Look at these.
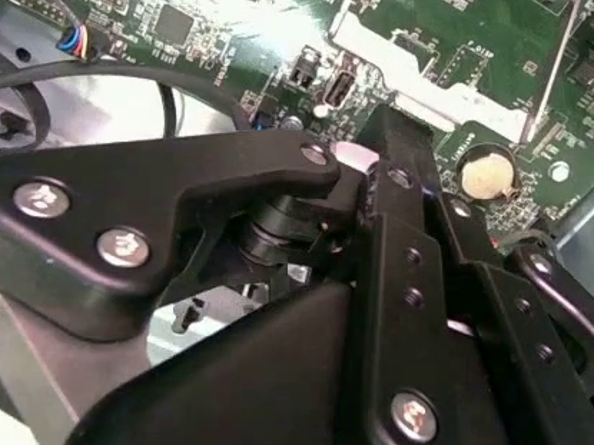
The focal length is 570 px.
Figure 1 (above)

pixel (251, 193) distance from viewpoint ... 10.4 centimeters
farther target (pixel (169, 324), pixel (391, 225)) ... Pixel (169, 324)
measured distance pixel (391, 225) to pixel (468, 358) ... 2.6 centimeters
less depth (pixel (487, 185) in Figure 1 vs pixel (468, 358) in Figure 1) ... Pixel (468, 358) in Figure 1
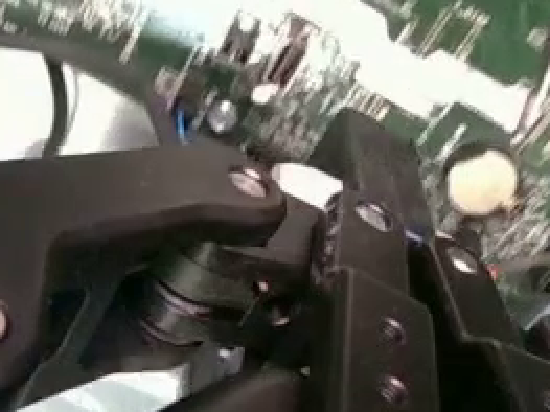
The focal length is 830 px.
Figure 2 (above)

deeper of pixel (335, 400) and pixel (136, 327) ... Pixel (136, 327)
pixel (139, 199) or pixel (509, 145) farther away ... Pixel (509, 145)
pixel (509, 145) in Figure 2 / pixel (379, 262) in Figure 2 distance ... 12.6 centimeters
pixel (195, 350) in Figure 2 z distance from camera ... 11.3 centimeters
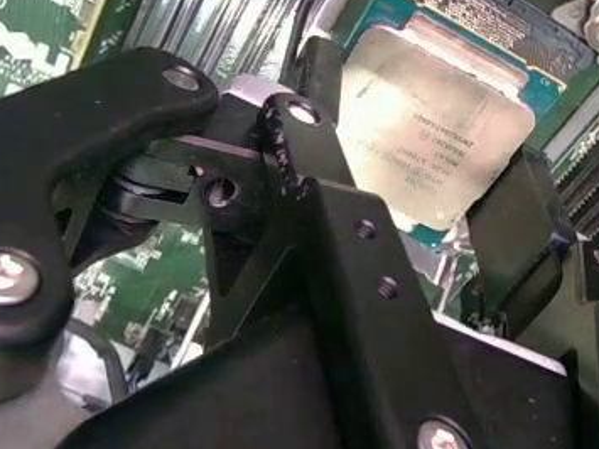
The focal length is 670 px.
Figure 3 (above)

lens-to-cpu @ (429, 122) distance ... 14.3 centimeters
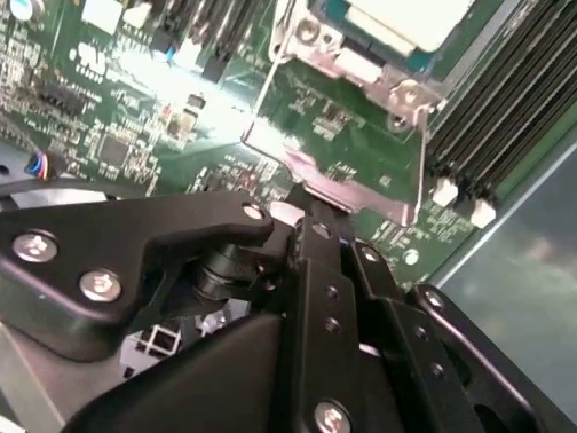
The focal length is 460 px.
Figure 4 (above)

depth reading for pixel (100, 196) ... 22.7 centimeters
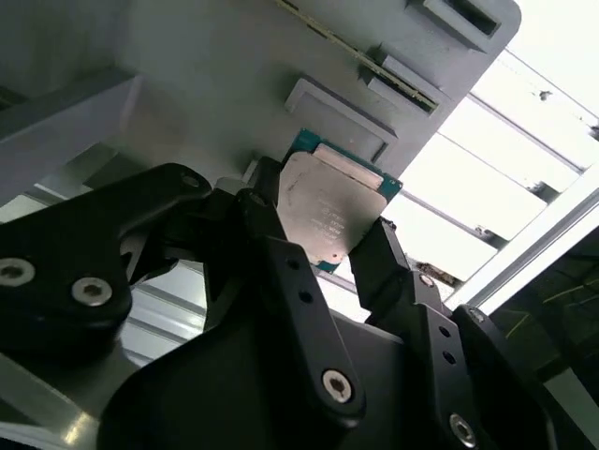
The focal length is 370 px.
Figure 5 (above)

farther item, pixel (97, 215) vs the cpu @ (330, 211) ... The cpu @ (330, 211)
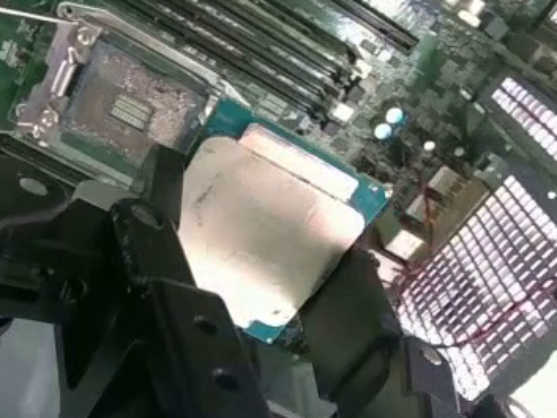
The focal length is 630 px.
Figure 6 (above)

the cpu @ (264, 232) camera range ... 14.9 centimeters
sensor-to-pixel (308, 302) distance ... 16.1 centimeters
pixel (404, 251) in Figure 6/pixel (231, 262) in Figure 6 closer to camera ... Pixel (231, 262) in Figure 6
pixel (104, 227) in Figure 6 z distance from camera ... 11.2 centimeters
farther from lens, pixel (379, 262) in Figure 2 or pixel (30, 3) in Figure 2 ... Pixel (30, 3) in Figure 2
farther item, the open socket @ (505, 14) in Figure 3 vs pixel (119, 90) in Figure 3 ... The open socket @ (505, 14) in Figure 3
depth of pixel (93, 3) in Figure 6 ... 29.1 centimeters
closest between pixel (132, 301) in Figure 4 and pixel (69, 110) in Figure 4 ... Pixel (132, 301) in Figure 4
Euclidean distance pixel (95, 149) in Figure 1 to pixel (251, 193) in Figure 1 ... 2.8 centimeters
